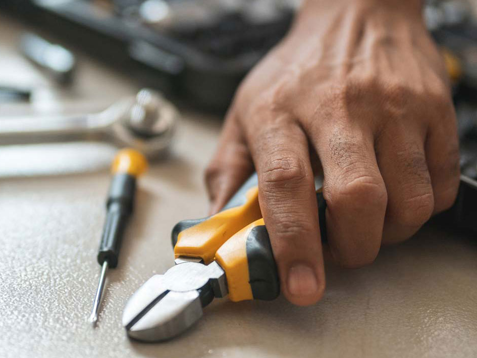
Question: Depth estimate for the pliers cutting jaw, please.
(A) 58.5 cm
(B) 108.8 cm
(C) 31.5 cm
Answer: (C) 31.5 cm

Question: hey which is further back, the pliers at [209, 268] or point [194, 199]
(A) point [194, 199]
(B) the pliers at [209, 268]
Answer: (A) point [194, 199]

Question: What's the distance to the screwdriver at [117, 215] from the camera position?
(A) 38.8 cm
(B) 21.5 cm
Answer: (A) 38.8 cm

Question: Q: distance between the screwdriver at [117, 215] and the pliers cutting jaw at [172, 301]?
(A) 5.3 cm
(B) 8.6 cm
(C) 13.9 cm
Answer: (B) 8.6 cm

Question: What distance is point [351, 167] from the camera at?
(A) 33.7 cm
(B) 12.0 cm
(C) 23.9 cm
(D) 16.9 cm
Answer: (A) 33.7 cm

